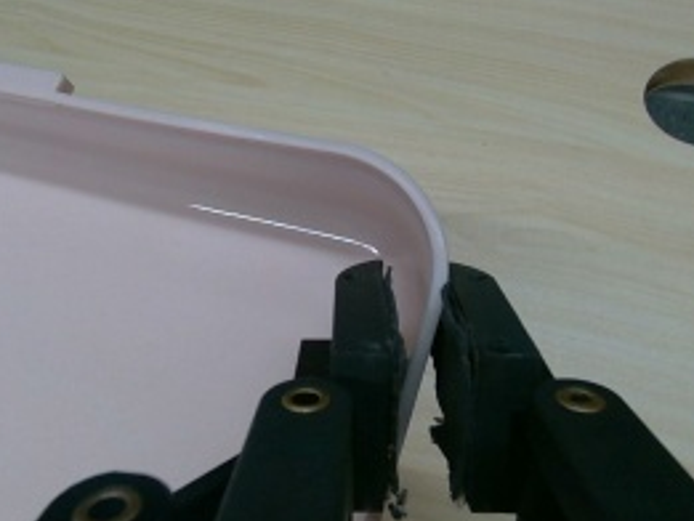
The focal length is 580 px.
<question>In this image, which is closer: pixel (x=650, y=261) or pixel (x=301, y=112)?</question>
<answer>pixel (x=650, y=261)</answer>
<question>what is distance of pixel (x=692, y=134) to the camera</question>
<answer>9.9 inches</answer>
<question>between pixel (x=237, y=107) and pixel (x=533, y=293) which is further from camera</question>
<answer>pixel (x=237, y=107)</answer>
